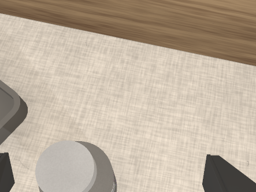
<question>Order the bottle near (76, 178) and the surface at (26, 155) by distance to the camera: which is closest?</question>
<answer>That would be the bottle near (76, 178).</answer>
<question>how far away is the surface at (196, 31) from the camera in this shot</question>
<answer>About 0.434 m from the camera.</answer>
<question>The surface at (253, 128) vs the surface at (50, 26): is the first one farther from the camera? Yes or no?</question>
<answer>No.</answer>
